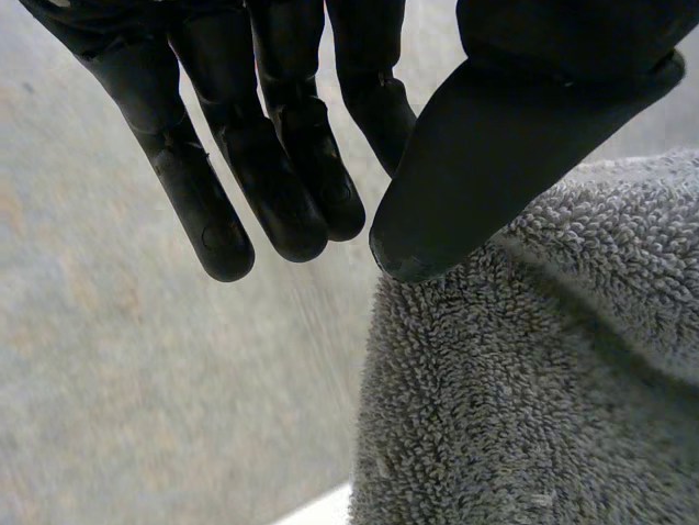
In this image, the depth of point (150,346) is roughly 64.0 centimetres.
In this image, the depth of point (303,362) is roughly 70.6 centimetres.
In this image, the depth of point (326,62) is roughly 74.4 centimetres.
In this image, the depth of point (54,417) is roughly 59.8 centimetres.
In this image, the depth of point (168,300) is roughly 65.1 centimetres.
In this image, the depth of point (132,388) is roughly 62.9 centimetres.
